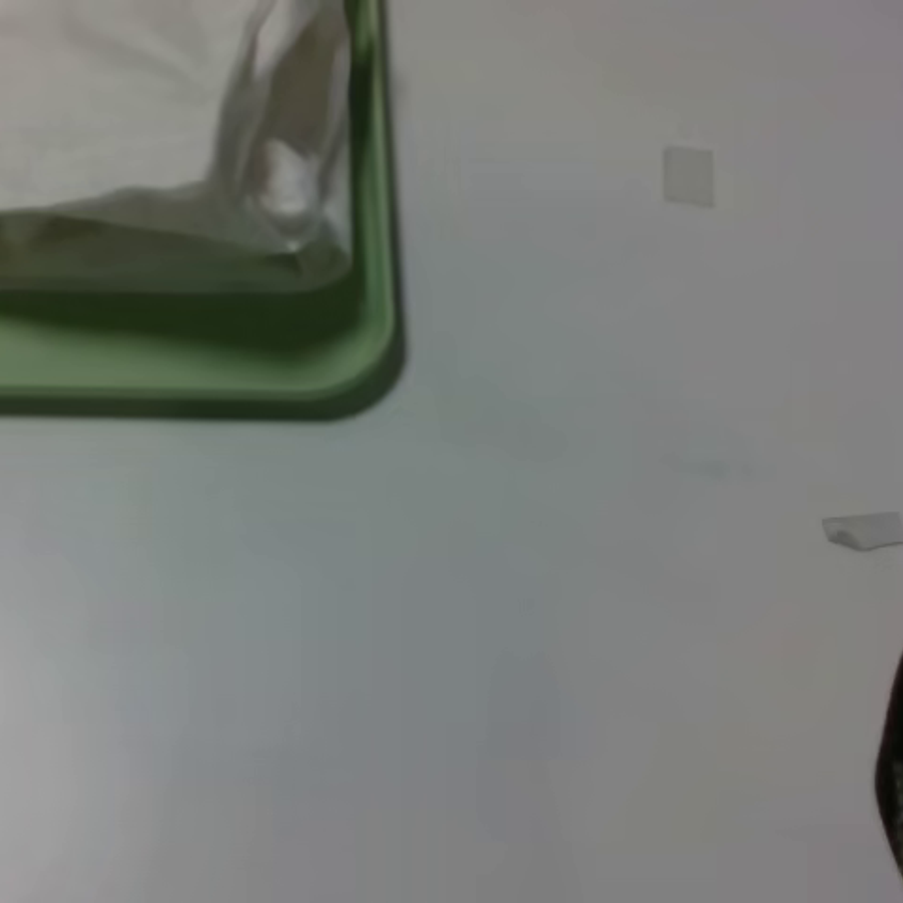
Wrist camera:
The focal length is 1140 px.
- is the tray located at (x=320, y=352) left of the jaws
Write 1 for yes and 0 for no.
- 1
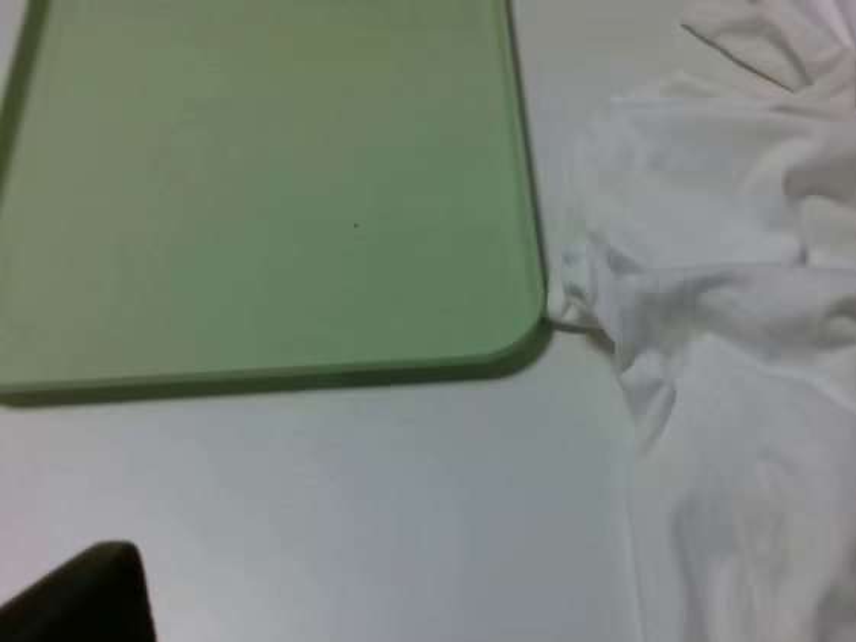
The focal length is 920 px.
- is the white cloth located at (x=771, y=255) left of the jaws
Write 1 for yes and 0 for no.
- 0
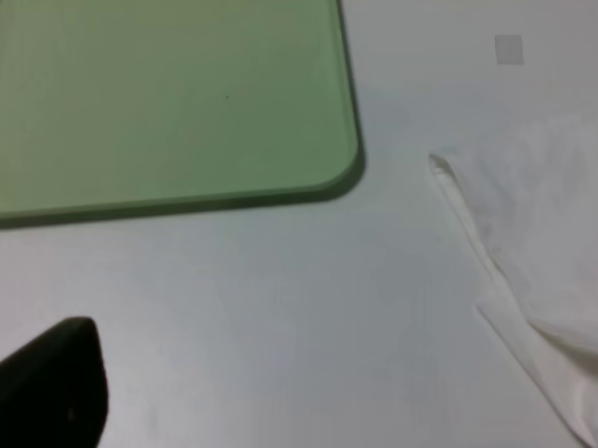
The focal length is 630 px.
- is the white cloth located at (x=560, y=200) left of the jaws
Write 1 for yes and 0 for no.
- 0
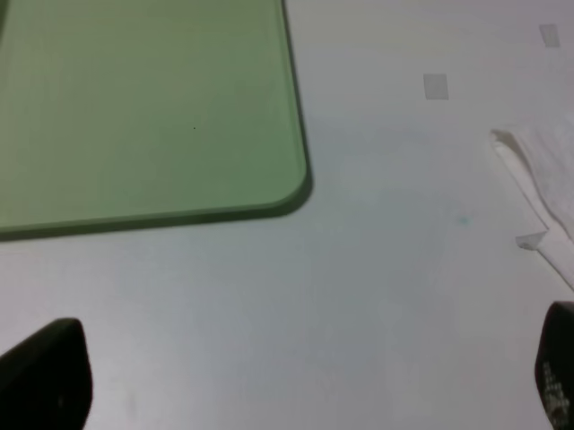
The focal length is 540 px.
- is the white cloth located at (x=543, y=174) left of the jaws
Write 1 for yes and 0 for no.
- 0
